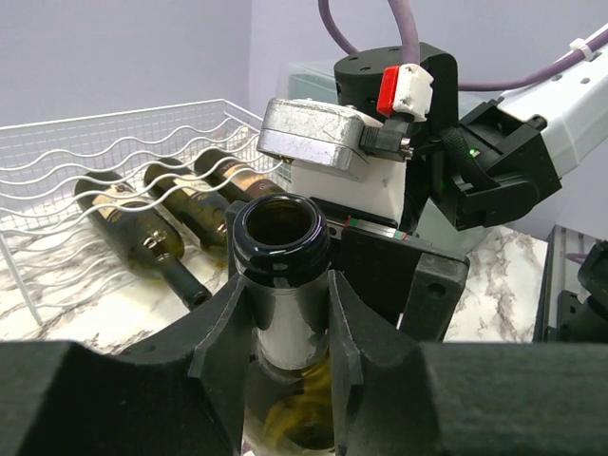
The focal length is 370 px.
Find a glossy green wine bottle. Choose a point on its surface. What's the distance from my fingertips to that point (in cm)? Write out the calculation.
Where the fingertips would meet: pixel (290, 279), depth: about 14.9 cm
Glossy green wine bottle: pixel (197, 208), depth: about 50.1 cm
Ahead = object depth - fingertip depth = 50.1 - 14.9 = 35.2 cm
Right of the fingertips: about -14.1 cm
Down from the fingertips: about -5.1 cm
Distance = sqrt(ahead^2 + right^2 + down^2) = sqrt(35.2^2 + (-14.1)^2 + (-5.1)^2) = 38.3 cm
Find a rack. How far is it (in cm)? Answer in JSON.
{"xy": [55, 256], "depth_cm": 49.5}
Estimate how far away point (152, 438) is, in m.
0.06
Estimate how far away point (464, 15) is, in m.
0.63
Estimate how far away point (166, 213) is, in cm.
54.4
